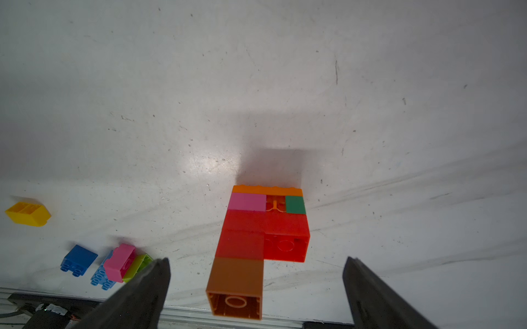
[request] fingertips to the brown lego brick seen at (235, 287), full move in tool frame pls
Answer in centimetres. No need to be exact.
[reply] Left: 1 centimetre, down: 2 centimetres, forward: 1 centimetre
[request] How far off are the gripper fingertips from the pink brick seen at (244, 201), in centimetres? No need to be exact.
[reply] 7 centimetres
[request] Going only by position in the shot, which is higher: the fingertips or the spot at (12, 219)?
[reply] The spot at (12, 219)
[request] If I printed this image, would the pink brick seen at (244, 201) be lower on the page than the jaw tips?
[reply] No
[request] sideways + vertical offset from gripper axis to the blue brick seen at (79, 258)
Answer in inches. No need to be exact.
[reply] Left: 10 inches, down: 5 inches
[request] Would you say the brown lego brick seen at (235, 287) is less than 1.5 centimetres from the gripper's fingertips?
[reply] No
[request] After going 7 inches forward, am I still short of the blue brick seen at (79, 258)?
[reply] No
